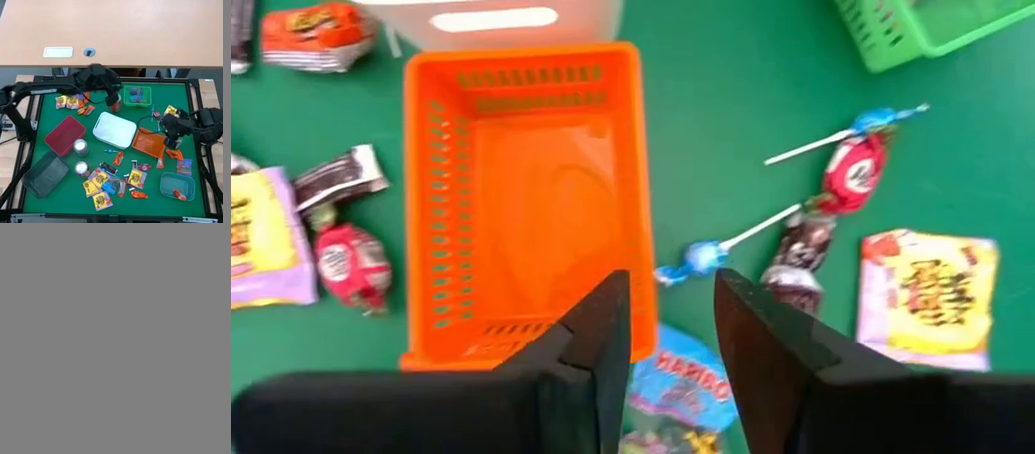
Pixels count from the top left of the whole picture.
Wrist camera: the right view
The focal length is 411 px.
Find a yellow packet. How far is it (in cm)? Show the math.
Location: (929, 293)
Opposite edges: (858, 292), (991, 305)
Span in pixels = √((991 - 858)² + (305 - 292)²) = 134 px
Real span ≈ 8.0 cm
Depth = focal length · real span / span in pixels = 411 · 8.0 / 134 = 24.5 cm
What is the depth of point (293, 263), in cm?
23.2
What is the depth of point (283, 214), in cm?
22.7
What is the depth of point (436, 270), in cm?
20.4
